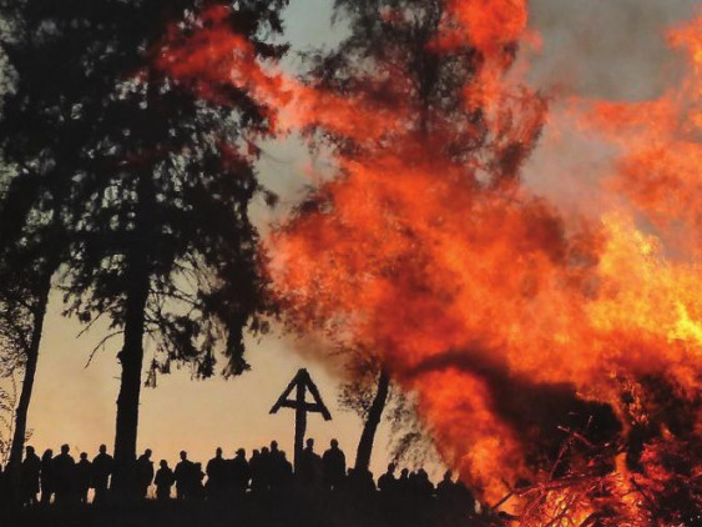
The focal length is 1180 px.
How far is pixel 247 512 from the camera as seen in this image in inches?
975

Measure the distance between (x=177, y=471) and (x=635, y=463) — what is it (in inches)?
507

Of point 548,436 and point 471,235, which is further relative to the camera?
point 471,235

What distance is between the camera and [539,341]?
707 inches

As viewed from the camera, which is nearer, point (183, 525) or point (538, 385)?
point (538, 385)

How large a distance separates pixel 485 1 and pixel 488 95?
235 centimetres

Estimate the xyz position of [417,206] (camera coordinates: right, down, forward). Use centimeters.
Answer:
(147, -126, 2634)

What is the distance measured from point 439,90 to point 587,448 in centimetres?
1328

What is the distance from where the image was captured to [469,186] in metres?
26.8

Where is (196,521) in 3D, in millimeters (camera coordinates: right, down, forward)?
(-3137, 5217, 23888)

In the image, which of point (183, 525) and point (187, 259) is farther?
point (187, 259)

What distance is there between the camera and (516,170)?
27955mm

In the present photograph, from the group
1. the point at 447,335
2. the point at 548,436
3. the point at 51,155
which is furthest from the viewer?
the point at 51,155

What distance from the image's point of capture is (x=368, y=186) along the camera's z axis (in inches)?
1051

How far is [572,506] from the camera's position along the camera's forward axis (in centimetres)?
1534

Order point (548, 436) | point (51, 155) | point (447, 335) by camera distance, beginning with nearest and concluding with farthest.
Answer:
1. point (548, 436)
2. point (447, 335)
3. point (51, 155)

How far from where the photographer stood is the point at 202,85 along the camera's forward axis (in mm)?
28914

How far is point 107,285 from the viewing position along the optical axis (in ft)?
88.7

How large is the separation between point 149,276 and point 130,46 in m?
5.63

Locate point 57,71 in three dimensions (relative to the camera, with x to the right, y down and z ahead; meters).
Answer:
(-6.86, -4.48, 27.44)

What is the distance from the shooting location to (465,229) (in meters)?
24.8

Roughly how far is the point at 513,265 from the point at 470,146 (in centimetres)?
696

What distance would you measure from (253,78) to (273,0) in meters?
2.62
